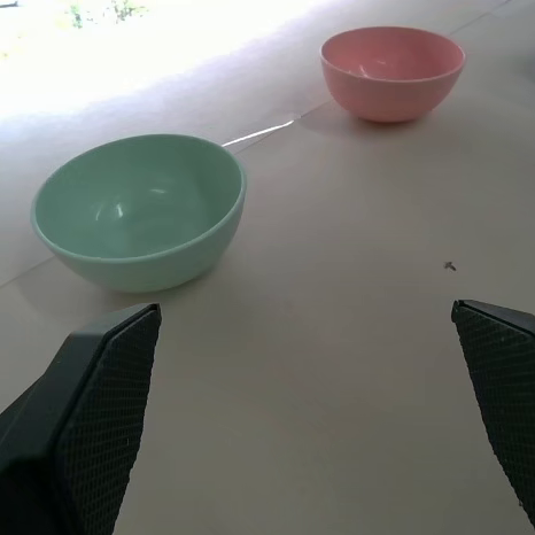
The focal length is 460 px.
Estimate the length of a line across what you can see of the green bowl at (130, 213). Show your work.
True size ≈ 12.3 cm
Edges: (31, 213), (240, 213)
Size in the image = 240 - 31 = 209 px
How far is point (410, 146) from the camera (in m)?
0.387
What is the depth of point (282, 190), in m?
0.354
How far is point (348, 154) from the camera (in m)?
0.384
